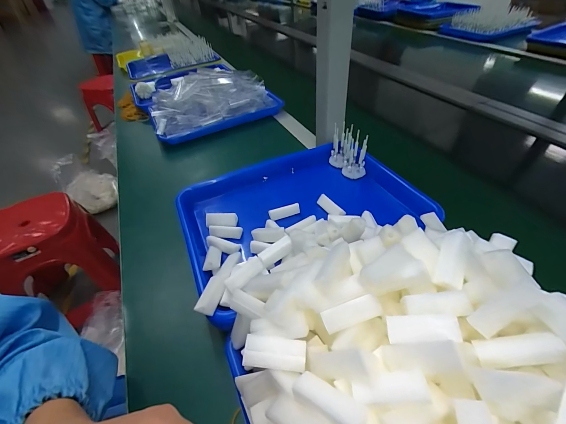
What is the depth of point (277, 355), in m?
0.197
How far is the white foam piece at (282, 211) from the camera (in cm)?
41.3
